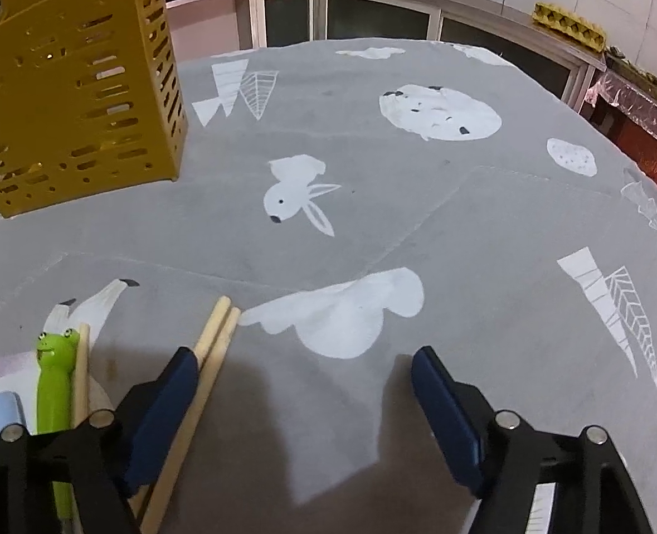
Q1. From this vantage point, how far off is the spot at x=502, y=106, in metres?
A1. 0.276 metres from the camera.

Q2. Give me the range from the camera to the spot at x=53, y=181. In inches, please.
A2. Its depth is about 6.4 inches.

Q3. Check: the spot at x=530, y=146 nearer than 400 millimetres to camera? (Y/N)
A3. Y.

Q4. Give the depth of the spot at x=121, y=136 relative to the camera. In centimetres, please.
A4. About 15.8 centimetres.

